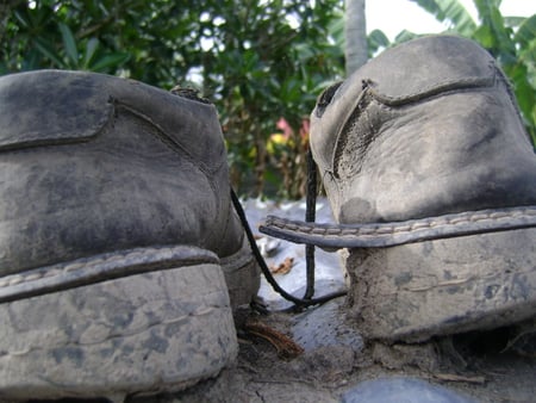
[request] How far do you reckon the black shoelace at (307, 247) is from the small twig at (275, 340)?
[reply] Straight-line distance, the black shoelace at (307, 247) to the small twig at (275, 340): 0.066 metres.
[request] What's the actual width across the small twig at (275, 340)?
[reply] The width across the small twig at (275, 340) works out to 0.006 metres.
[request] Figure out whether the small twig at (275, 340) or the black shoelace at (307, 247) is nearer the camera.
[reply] The black shoelace at (307, 247) and the small twig at (275, 340) differ in depth, and the closer of them is the small twig.
